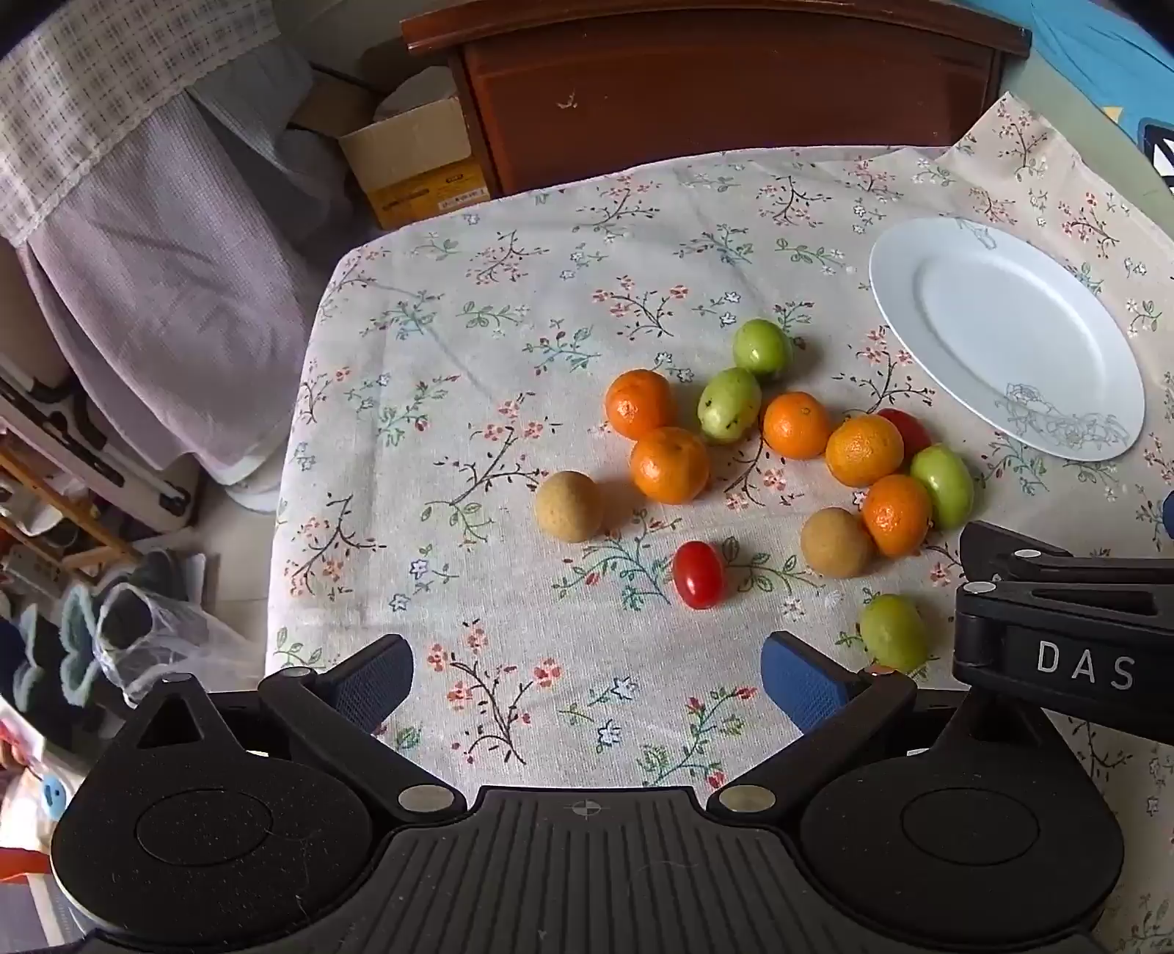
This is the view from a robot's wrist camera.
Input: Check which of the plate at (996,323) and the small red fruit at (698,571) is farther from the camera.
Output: The plate
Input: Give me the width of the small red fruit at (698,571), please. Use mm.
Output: About 19 millimeters
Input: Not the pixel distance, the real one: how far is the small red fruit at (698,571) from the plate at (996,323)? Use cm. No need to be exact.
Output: About 25 centimeters
